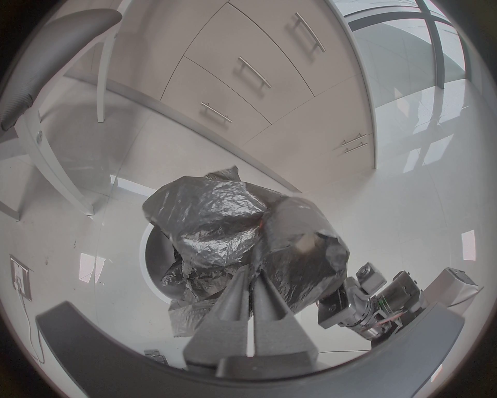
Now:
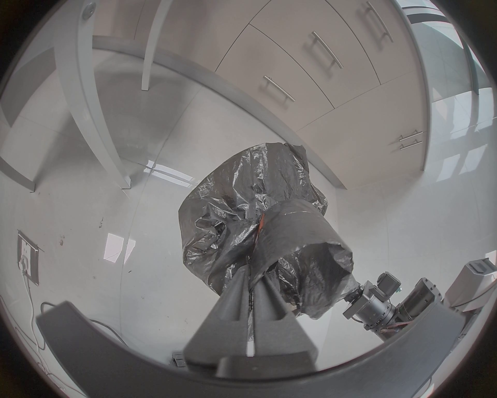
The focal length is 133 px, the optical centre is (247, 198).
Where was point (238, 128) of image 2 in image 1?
[186, 150]
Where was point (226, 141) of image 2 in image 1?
[173, 163]
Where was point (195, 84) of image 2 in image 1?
[145, 110]
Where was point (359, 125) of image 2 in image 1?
[298, 136]
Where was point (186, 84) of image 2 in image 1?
[138, 111]
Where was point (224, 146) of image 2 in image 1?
[171, 169]
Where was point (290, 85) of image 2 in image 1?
[227, 108]
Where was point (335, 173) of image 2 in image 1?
[287, 179]
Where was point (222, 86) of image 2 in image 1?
[170, 111]
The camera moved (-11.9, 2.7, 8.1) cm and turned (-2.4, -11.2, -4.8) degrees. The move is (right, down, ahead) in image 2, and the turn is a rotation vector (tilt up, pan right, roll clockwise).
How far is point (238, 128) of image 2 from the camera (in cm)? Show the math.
In image 1: (186, 150)
Lens distortion: too large to triangulate
Depth by eye ≈ 54.7 cm
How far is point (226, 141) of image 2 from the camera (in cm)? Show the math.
In image 1: (173, 163)
Lens distortion: too large to triangulate
Depth by eye ≈ 49.3 cm
